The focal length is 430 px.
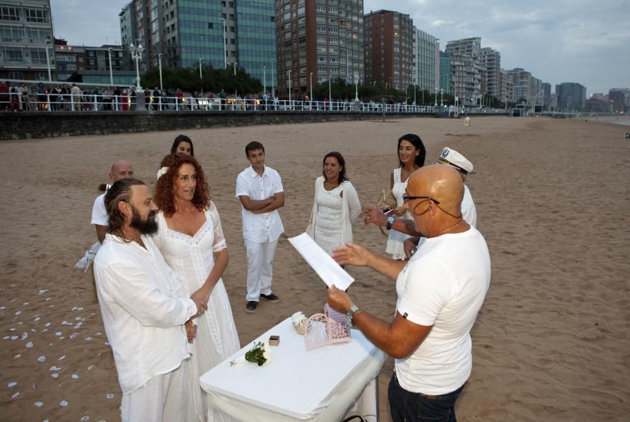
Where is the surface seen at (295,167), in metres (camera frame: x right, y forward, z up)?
(-0.76, 16.98, 1.70)

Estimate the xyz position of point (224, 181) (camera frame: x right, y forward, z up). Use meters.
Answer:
(-3.08, 14.65, 1.02)

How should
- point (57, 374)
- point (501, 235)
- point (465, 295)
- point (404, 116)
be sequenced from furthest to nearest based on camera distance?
point (404, 116)
point (501, 235)
point (57, 374)
point (465, 295)

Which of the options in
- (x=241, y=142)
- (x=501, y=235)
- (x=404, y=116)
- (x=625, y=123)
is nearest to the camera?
(x=501, y=235)

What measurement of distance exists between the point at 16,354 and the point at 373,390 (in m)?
4.25

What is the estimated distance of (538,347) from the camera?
15.7ft

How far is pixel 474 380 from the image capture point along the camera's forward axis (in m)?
4.18

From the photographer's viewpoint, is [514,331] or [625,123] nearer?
[514,331]

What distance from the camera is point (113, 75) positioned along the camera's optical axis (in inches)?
2938

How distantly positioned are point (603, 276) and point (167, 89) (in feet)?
203

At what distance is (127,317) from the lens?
8.07ft

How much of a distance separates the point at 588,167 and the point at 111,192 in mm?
19776

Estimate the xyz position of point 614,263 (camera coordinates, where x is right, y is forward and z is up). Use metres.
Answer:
(5.12, 7.37, -0.90)

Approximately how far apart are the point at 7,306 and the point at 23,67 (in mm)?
64561

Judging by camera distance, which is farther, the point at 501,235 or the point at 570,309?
the point at 501,235

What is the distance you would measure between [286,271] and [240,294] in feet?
4.10

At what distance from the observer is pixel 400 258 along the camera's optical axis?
4891 millimetres

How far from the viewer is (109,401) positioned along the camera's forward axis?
397 centimetres

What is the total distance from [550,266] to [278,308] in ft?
15.7

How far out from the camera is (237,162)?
17.4 metres

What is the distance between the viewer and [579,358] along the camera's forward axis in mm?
4566

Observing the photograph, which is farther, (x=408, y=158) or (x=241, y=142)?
(x=241, y=142)

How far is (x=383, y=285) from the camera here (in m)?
6.83
